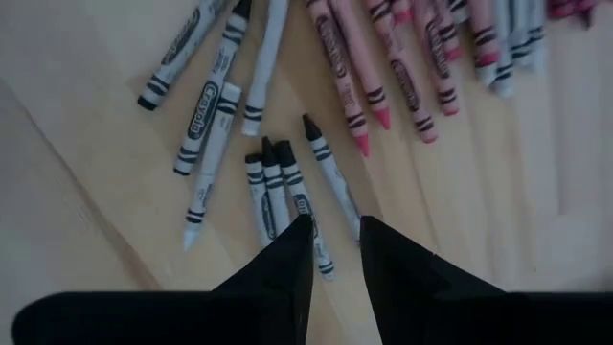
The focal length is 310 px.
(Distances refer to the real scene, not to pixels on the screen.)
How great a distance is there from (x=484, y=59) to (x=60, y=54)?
0.667ft

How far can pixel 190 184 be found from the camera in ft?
0.54

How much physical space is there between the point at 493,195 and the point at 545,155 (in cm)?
3.9

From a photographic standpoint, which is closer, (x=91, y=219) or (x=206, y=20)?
(x=206, y=20)

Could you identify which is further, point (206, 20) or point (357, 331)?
point (357, 331)

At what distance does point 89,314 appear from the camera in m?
0.04

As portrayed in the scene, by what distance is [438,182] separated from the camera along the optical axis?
18.4 cm

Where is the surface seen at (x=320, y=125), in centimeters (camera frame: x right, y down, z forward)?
(0.7, -2.6, 16.4)

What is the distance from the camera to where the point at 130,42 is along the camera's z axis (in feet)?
0.46

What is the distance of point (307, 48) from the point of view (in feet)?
0.50

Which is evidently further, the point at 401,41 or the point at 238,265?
the point at 238,265

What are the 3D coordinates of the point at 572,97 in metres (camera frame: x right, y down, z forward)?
(0.154, -0.045, 0.180)

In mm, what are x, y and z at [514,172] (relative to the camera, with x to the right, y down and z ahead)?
(127, -1, 190)

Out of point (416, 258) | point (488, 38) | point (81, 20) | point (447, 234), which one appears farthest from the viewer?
point (447, 234)

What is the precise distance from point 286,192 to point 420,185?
7.8 centimetres

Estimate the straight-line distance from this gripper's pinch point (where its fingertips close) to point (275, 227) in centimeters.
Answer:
7.0

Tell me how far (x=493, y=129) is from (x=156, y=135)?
184 millimetres

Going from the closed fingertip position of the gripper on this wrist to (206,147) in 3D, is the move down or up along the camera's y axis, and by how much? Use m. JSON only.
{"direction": "up", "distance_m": 0.032}

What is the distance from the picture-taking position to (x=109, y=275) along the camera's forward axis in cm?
17.2

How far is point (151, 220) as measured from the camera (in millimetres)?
166

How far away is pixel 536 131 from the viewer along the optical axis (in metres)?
0.18

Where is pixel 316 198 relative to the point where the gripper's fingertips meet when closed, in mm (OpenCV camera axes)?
(-5, -5, 67)

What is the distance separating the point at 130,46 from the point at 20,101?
0.06 m

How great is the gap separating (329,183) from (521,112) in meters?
0.12

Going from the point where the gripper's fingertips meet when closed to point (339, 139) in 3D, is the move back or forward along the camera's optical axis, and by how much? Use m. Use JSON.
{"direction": "forward", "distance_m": 0.059}

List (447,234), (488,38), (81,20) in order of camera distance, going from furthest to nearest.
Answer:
(447,234)
(488,38)
(81,20)

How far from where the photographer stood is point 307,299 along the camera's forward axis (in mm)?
89
